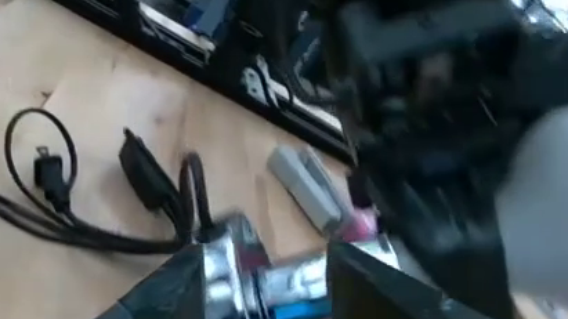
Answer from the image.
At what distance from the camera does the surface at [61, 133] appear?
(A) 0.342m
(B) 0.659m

A

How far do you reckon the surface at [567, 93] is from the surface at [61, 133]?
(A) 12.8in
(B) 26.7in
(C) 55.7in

A

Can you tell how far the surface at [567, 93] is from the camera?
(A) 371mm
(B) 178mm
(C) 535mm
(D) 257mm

B

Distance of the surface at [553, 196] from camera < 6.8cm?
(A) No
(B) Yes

A

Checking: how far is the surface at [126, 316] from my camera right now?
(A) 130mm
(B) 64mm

B

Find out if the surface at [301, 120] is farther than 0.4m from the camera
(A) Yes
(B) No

A

